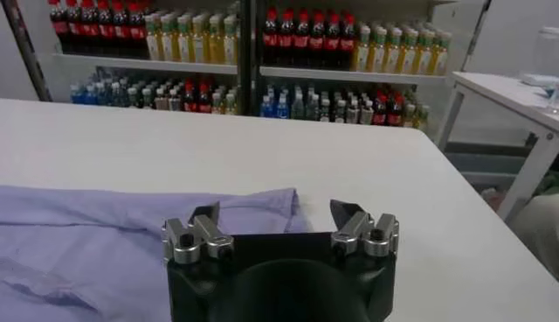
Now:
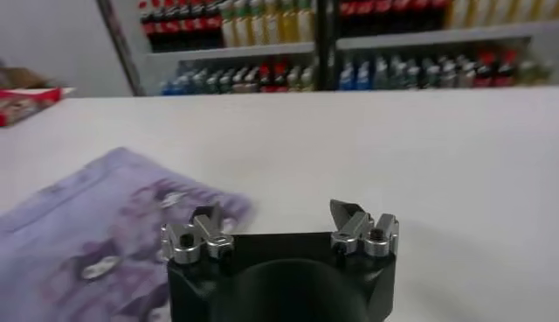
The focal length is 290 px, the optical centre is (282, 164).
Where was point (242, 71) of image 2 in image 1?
[166, 84]
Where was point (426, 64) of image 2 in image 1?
[337, 97]
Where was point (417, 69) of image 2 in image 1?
[329, 101]
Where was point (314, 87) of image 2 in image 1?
[238, 108]
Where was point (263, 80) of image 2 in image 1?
[187, 95]
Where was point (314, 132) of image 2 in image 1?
[217, 151]
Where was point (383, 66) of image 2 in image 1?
[301, 95]
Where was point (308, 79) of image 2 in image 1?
[232, 99]
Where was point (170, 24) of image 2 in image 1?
[87, 27]
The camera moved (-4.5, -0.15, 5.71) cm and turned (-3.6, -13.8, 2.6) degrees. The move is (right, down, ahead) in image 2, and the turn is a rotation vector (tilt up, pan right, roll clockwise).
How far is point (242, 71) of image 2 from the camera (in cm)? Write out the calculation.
In image 1: (166, 84)
Lens distortion: small
Without the rotation = (166, 84) rotated by (3.6, 13.8, -2.6) degrees = (236, 73)
Shift in x = 236 - 242 = -6 px, too small to triangulate
Estimated depth: about 157.4 cm
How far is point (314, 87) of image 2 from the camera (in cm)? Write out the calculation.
In image 1: (238, 108)
Lens distortion: small
Without the rotation = (238, 108) rotated by (3.6, 13.8, -2.6) degrees = (305, 90)
Shift in x = 305 - 314 = -9 px, too small to triangulate
Estimated depth: about 142.1 cm
